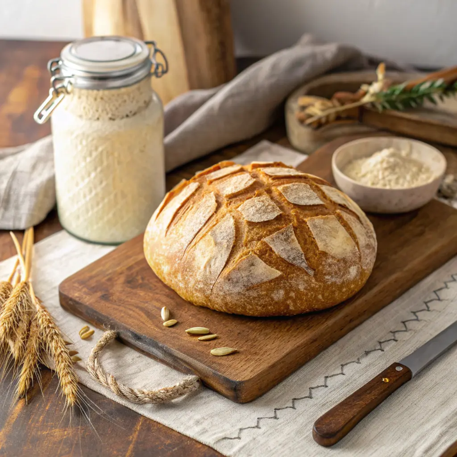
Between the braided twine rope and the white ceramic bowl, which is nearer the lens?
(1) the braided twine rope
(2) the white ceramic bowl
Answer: (1) the braided twine rope
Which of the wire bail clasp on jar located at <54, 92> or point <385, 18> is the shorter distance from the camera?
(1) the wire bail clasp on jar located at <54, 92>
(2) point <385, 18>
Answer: (1) the wire bail clasp on jar located at <54, 92>
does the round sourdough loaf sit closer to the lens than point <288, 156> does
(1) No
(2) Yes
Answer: (2) Yes
